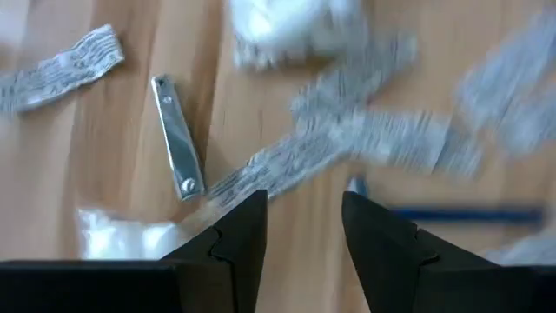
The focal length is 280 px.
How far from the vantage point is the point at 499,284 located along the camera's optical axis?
0.039 meters

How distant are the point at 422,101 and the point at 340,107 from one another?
5.3 cm

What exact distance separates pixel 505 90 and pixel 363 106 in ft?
0.297

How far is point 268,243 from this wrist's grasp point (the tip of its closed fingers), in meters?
0.069

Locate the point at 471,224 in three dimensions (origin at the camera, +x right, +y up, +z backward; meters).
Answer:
(0.116, -0.040, -0.169)

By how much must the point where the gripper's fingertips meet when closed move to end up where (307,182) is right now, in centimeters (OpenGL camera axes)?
(0.7, 0.5, -6.2)

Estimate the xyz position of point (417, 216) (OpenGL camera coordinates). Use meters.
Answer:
(0.083, -0.035, -0.170)

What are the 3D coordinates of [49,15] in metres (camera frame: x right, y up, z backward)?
(-0.151, 0.094, -0.182)

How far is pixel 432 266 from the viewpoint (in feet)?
0.184

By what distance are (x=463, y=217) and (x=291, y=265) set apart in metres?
0.108

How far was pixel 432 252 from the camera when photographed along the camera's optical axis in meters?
0.062

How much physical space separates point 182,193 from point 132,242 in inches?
1.38

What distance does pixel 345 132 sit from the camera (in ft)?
0.566

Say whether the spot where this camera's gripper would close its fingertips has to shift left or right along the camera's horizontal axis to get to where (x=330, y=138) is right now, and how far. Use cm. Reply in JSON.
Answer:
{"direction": "right", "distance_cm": 2.1}

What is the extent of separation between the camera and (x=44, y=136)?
6.90 inches

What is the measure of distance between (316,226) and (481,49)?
0.155 metres

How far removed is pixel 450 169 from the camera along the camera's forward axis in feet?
0.563

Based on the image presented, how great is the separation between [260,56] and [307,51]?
0.029 meters

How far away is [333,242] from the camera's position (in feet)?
0.553

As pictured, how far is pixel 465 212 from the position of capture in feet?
0.557

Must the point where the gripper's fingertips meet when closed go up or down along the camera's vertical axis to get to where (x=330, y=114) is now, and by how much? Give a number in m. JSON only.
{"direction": "up", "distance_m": 0.047}

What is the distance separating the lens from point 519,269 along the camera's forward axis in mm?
37
